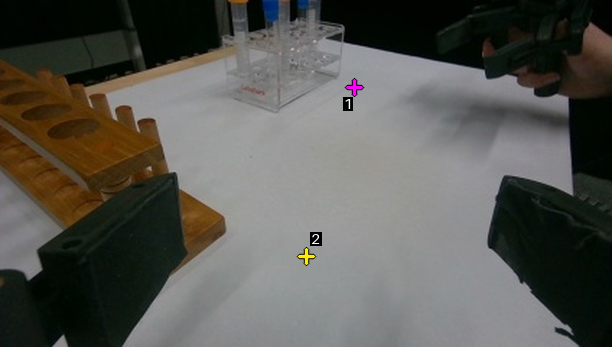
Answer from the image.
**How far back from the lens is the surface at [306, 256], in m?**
0.203 m

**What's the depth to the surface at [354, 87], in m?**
0.447 m

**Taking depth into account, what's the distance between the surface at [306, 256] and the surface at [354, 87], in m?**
0.308 m

